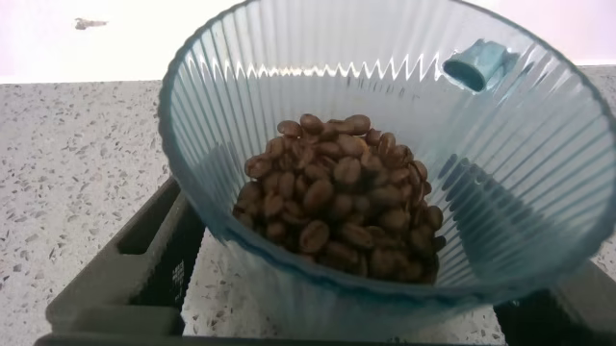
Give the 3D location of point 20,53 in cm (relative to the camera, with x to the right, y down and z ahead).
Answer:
(-19.0, -8.2, 20.6)

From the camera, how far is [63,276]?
0.142 metres

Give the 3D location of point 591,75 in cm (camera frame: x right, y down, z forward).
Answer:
(23.3, -8.2, 25.2)

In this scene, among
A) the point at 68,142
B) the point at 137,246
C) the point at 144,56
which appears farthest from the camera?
the point at 144,56

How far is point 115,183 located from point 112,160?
0.018 metres

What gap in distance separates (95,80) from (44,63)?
30 millimetres

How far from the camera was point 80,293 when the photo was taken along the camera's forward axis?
0.066m

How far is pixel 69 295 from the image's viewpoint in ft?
0.214

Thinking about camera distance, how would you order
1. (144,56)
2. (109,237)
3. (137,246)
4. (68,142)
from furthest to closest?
(144,56) → (68,142) → (109,237) → (137,246)

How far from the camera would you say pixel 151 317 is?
0.204 feet

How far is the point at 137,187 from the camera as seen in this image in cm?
17.3

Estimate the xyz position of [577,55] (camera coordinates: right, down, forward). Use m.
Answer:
(0.218, -0.098, 0.248)

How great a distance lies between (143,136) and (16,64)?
11.0 cm

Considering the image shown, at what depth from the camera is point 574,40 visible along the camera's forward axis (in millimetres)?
238

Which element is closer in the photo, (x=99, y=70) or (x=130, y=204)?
(x=130, y=204)

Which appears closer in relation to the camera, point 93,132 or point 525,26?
point 93,132

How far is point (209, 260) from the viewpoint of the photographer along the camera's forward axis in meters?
0.149

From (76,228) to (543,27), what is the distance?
12.92 inches

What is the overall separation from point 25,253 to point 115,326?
130mm

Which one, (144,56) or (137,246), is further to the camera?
(144,56)

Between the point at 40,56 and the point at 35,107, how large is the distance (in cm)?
3.5

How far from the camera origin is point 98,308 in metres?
0.063

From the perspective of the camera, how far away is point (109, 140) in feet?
0.635
